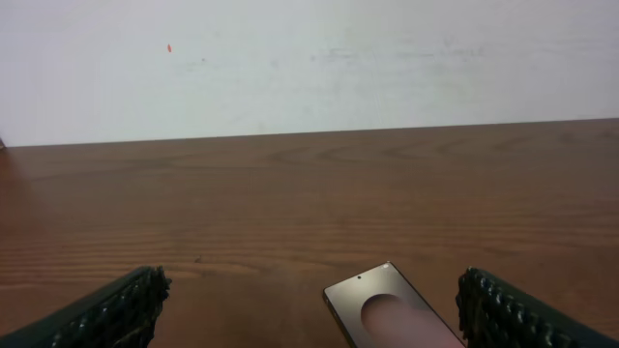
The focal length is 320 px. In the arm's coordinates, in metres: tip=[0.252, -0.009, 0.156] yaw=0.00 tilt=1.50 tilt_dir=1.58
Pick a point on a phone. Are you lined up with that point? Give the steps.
Phone: at (388, 311)
Where the gripper would land if it went straight down: below the picture
Gap right in the picture ≈ 0.061 m
Gap up in the picture ≈ 0.106 m
Picture right, in the arm's axes = (cos(yaw), sin(yaw)) = (cos(0.00), sin(0.00)) = (1.000, 0.000)
Picture up, in the arm's axes = (-sin(yaw), cos(yaw)) = (0.000, 1.000)
Move = gap right * picture right + gap up * picture up = 0.061 * (1.000, 0.000) + 0.106 * (0.000, 1.000) = (0.061, 0.106) m
Target = tip + move = (0.252, -0.009) + (0.061, 0.106) = (0.313, 0.097) m
Length of the move = sqrt(0.061^2 + 0.106^2) = 0.122 m
Lined up (within 0.02 m)? 0.122 >= 0.02, so no
